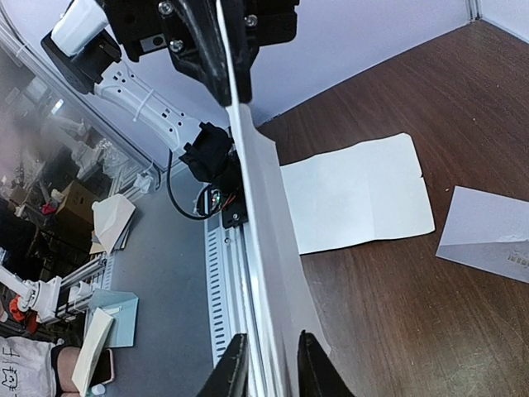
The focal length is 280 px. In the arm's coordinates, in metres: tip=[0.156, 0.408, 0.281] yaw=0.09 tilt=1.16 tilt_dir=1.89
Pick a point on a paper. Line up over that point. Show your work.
Paper: at (485, 233)
Where the gripper would land: (378, 367)
Error right in the picture ~ 0.176 m
Error up in the picture ~ 0.126 m
Picture right, in the arm's axes = (cos(yaw), sin(yaw)) = (cos(0.09), sin(0.09)) = (0.996, 0.090)
Picture up, in the arm's axes = (-sin(yaw), cos(yaw)) = (-0.090, 0.996)
Move = error right * picture right + error up * picture up = 0.176 * (0.996, 0.090) + 0.126 * (-0.090, 0.996) = (0.164, 0.141) m
New position = tip + move = (0.156, 0.408) + (0.164, 0.141) = (0.320, 0.549) m
Length of the move = sqrt(0.164**2 + 0.141**2) = 0.216 m
Lined up already (within 0.02 m)? 0.216 >= 0.02, so no
